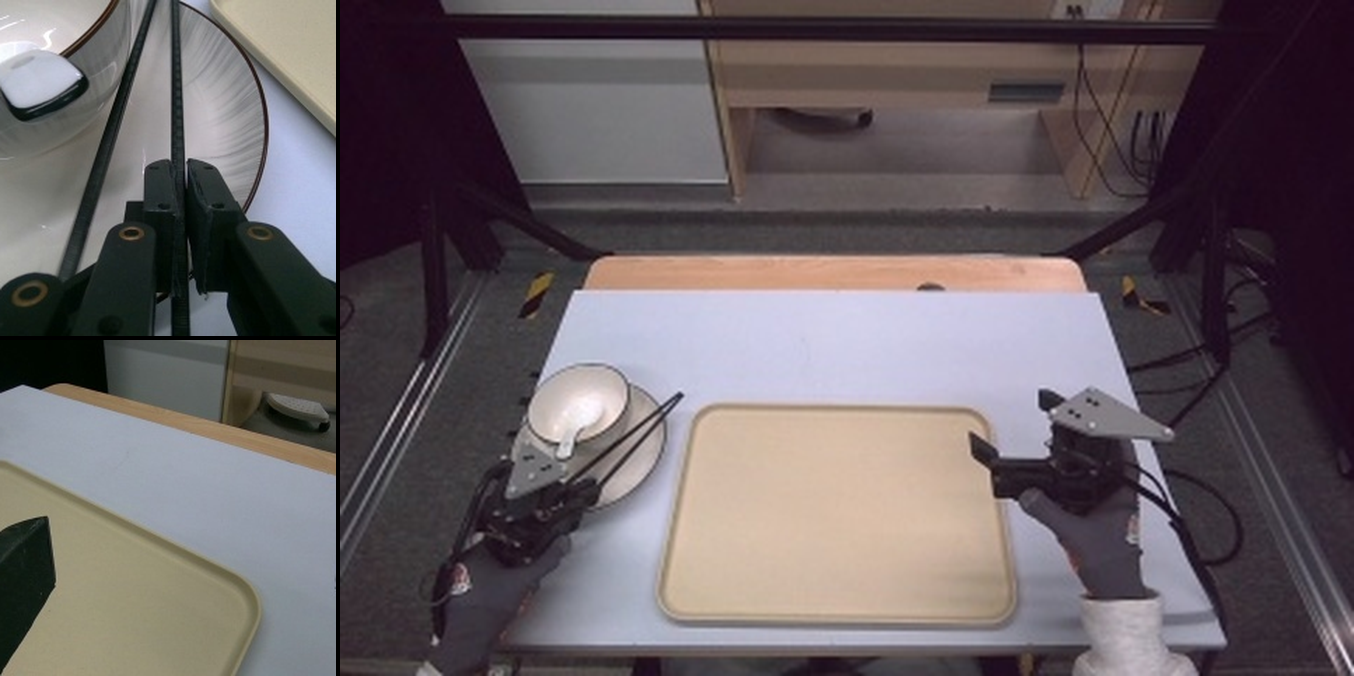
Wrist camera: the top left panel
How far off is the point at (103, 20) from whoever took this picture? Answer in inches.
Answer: 3.7 inches.
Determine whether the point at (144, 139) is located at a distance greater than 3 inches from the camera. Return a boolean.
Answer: True
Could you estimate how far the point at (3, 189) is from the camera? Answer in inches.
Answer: 5.6 inches.
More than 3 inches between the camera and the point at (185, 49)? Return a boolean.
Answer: True
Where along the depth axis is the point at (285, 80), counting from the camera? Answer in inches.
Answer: 6.5 inches.
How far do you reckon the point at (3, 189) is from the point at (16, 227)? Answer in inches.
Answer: 0.9 inches.
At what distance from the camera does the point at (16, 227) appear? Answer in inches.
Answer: 5.3 inches.
